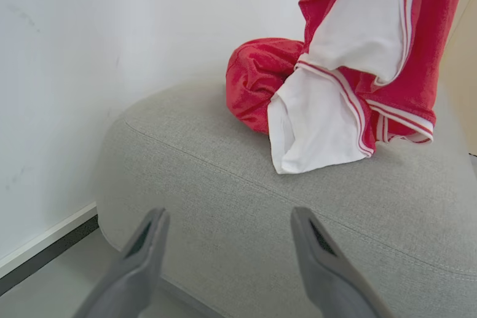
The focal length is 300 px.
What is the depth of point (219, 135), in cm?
39.7
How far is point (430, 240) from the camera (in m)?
0.32
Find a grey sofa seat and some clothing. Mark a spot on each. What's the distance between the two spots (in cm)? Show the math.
Grey sofa seat: at (397, 202), depth ≈ 34.0 cm
Clothing: at (353, 100), depth ≈ 34.8 cm
Gap in the image plane ≈ 12.7 cm
Depth gap = 34.8 - 34.0 = 0.8 cm
Distance = sqrt(gap in the image plane^2 + depth gap^2) = sqrt(12.7^2 + 0.8^2) = 12.7 cm
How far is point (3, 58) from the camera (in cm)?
37.7
